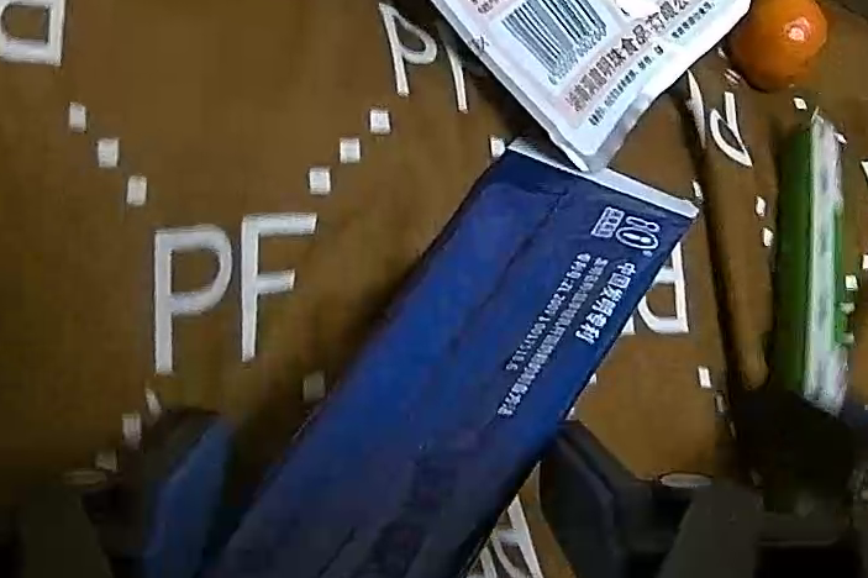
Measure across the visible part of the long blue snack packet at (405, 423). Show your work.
True span ≈ 3.1 cm
Edge pixels: (341, 382), (514, 492)
Span in the image = √((514 − 341)² + (492 − 382)²) = 205 px
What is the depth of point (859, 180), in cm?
26.4
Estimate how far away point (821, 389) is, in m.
0.199
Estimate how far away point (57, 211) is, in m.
0.144
